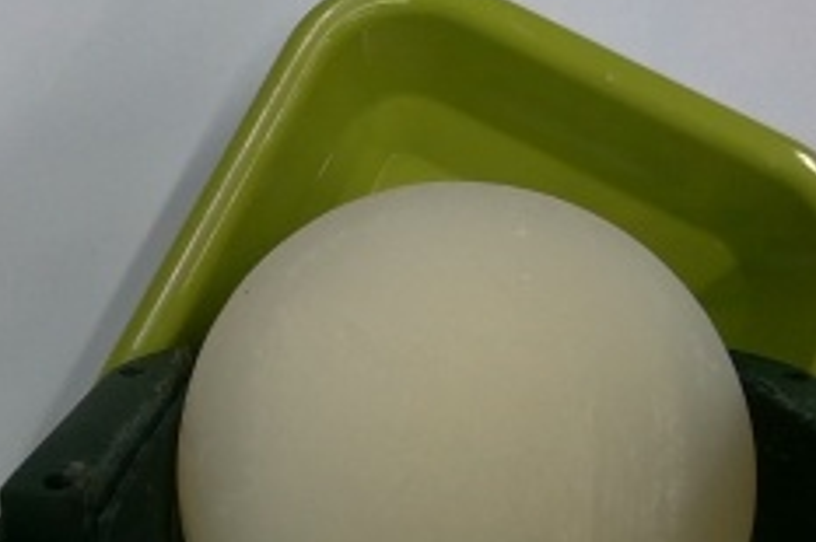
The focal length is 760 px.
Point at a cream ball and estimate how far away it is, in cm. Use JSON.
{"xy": [471, 466], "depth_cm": 7.3}
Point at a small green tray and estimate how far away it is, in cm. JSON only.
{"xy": [432, 85], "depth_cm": 12.7}
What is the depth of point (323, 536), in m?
0.073
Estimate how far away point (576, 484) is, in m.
0.073
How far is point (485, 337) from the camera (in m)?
0.074
